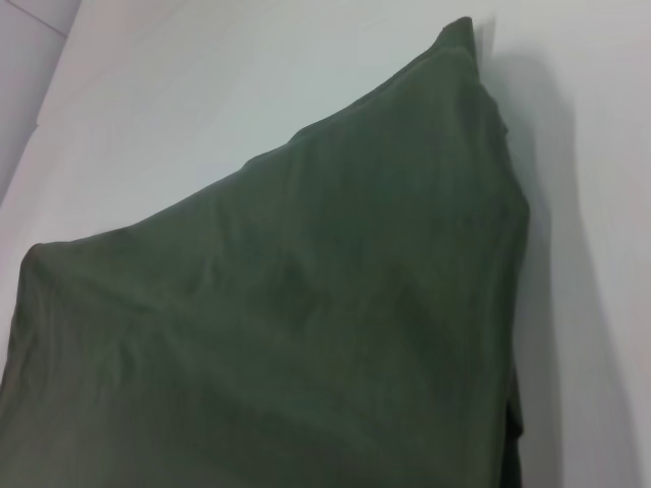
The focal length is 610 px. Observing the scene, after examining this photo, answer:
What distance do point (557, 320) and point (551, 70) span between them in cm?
11.3

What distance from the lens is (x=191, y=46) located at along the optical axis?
0.602 m

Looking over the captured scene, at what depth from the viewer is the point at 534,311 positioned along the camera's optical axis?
22.3 centimetres

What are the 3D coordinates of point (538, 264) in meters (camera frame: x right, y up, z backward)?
(0.077, -0.007, -0.230)

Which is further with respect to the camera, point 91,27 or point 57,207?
point 91,27

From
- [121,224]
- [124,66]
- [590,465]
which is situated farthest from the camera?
[124,66]

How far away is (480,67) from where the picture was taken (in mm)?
298

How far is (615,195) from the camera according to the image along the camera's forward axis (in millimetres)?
219

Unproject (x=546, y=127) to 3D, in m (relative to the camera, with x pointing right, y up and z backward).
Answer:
(0.088, 0.049, -0.253)

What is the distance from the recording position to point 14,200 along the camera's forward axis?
2.875 feet

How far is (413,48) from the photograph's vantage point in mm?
341

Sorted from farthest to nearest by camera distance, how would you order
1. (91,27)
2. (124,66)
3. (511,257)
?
1. (91,27)
2. (124,66)
3. (511,257)

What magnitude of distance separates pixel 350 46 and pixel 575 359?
25.6cm

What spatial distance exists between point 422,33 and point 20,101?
0.870m

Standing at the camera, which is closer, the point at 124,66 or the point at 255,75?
the point at 255,75

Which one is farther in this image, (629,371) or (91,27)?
(91,27)

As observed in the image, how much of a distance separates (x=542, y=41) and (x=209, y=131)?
292 millimetres

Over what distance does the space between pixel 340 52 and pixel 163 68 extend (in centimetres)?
30.5

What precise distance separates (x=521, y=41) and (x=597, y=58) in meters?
0.045

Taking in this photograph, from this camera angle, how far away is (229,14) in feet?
1.844

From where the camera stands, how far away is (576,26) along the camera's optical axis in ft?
0.864

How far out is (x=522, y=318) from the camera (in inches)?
8.90

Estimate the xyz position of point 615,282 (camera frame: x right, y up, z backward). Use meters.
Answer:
(0.094, -0.012, -0.206)
